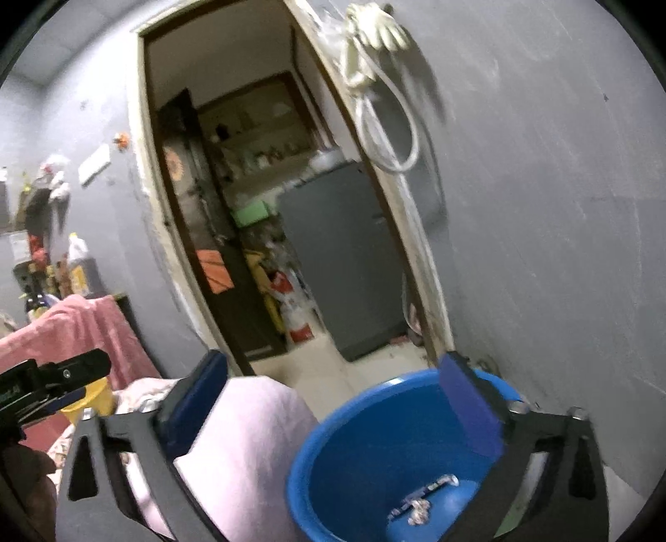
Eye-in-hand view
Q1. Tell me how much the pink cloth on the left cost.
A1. The photo can't show what the pink cloth cost.

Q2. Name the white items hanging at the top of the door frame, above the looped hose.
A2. Gloves

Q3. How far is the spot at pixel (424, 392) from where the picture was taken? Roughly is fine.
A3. 32 cm.

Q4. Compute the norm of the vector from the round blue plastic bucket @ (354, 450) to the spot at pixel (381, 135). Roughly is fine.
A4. 78 cm.

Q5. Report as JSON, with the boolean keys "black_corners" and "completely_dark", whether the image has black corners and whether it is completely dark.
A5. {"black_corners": true, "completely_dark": false}

